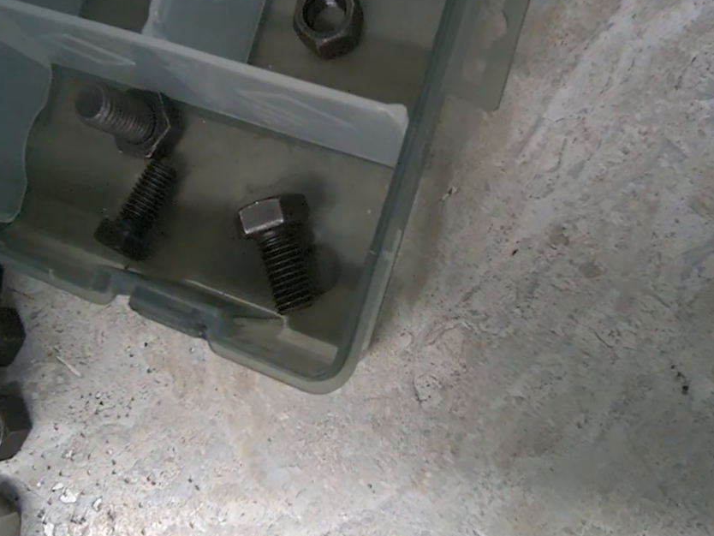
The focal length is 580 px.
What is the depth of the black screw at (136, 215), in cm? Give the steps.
Real size: about 3.3 cm
Opposite edges: (117, 252), (167, 161)
Size in pixels = sqrt((167 - 117)^2 + (252 - 161)^2) = 104 px
Distance from the camera = focal length * real size / size in pixels = 580 * 3.3 / 104 = 18.4 cm
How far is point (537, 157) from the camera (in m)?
0.19
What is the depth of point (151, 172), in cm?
19.5
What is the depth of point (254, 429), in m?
0.19
